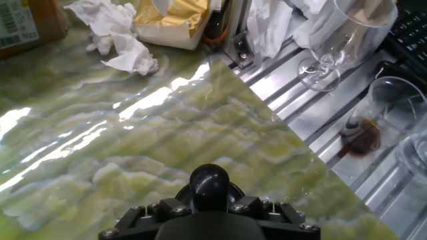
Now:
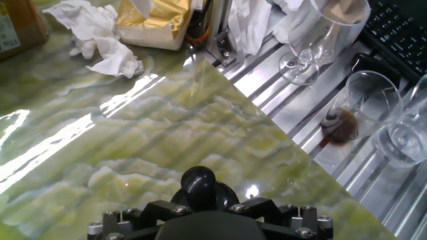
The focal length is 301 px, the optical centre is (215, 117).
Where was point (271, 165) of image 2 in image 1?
[285, 172]
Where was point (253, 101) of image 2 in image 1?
[269, 105]
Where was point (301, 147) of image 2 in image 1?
[318, 156]
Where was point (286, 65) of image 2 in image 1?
[305, 71]
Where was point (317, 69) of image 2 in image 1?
[338, 76]
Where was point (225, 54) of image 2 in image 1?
[242, 56]
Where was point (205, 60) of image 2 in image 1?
[221, 61]
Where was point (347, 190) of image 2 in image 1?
[367, 204]
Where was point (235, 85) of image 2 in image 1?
[250, 87]
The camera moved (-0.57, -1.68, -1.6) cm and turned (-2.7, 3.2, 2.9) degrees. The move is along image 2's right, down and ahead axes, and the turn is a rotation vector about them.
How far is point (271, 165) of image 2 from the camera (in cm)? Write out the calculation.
Match in image 1: (285, 172)
Lens distortion: small
Corrected for the turn = (285, 172) rotated by (2.7, -3.2, -2.9) degrees = (269, 154)
Shift in y = 154 − 165 = -11 px
Pixels from centre = 154 − 117 = 37 px
Depth = (focal length × move down − pixels from centre × move ahead) ÷ shift = (301 × (-1.68) − 37 × (-1.6)) ÷ (-11) = (-505.68 − (-59.2)) ÷ (-11) = -446.48 ÷ (-11) = 40.6 cm
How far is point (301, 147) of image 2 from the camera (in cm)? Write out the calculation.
Match in image 1: (318, 156)
Lens distortion: small
Corrected for the turn = (318, 156) rotated by (2.7, -3.2, -2.9) degrees = (301, 136)
Shift in y = 136 − 147 = -11 px
Pixels from centre = 136 − 117 = 19 px
Depth = (focal length × move down − pixels from centre × move ahead) ÷ shift = (301 × (-1.68) − 19 × (-1.6)) ÷ (-11) = (-505.68 − (-30.4)) ÷ (-11) = -475.28 ÷ (-11) = 43.2 cm
